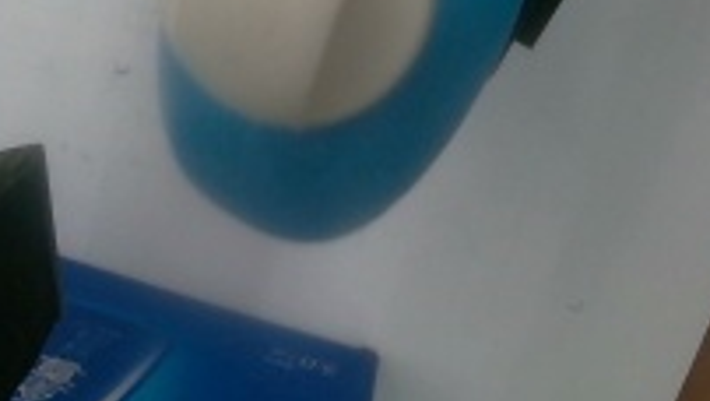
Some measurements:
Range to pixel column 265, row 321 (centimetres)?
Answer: 38.9 cm.
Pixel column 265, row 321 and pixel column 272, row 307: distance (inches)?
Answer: 0.3 in.
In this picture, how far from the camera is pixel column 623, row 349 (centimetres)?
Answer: 38.3 cm.
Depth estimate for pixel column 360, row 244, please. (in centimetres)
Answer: 37.7 cm.
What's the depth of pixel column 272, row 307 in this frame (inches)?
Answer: 15.4 in.
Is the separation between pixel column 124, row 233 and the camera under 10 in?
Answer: No.
